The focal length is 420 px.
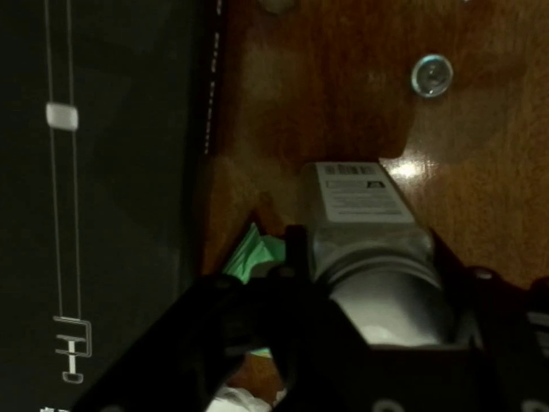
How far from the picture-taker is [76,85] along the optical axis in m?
0.140

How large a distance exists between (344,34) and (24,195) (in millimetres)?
148

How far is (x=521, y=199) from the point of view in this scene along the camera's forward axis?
0.216 m

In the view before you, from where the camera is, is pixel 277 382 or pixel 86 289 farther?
pixel 277 382

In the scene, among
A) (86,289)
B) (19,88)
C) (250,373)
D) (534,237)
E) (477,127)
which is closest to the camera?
(19,88)

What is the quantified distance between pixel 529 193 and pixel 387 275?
0.447ft

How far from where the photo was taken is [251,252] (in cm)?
21.3

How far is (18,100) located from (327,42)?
0.127 meters

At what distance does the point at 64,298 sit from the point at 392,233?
0.133m

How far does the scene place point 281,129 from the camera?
0.208 metres

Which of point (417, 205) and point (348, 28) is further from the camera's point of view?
point (417, 205)

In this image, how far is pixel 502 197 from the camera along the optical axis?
0.711ft

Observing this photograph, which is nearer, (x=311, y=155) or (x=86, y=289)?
(x=86, y=289)

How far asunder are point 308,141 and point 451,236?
0.311 ft

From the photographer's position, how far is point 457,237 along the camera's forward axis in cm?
22.7

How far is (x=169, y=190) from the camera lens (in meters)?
0.154

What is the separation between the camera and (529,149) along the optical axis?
206mm

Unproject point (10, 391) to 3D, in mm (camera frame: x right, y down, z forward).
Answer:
(-122, 86, 195)

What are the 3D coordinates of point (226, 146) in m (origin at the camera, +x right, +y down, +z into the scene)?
(-0.024, -0.030, 0.213)

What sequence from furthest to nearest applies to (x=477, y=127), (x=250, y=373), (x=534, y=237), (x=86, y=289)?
(x=250, y=373) → (x=534, y=237) → (x=477, y=127) → (x=86, y=289)

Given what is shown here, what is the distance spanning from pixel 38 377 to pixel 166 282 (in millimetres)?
80

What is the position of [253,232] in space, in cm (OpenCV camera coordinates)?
(-1.0, 1.3, 21.1)

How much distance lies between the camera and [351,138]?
0.208 m
